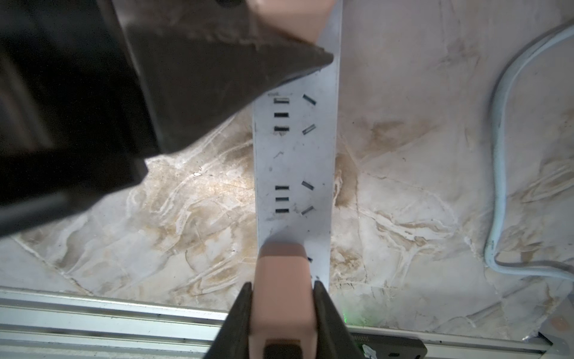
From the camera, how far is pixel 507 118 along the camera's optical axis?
16.0 centimetres

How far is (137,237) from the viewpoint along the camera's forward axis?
0.163 meters

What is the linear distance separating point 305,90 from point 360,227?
0.134 metres

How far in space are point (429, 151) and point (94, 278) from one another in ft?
0.983

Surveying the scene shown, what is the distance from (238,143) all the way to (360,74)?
9.7 centimetres

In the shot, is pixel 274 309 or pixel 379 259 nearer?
pixel 274 309

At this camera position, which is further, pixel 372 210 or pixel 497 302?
pixel 497 302

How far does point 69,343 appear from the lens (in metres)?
0.193

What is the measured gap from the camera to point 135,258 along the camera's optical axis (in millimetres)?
170

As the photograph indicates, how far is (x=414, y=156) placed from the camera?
164mm

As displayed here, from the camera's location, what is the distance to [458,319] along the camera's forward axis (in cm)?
24.4

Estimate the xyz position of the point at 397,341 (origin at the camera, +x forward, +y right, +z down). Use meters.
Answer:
(0.232, 0.133, 0.176)

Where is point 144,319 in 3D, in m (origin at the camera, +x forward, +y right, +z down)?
(0.194, -0.133, 0.128)

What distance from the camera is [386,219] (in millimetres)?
183

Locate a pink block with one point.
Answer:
(280, 264)

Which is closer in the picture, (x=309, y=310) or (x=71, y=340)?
(x=309, y=310)

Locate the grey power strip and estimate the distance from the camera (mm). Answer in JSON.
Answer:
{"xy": [294, 155], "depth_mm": 98}

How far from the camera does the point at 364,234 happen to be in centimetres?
18.6

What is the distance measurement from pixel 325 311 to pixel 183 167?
127 mm
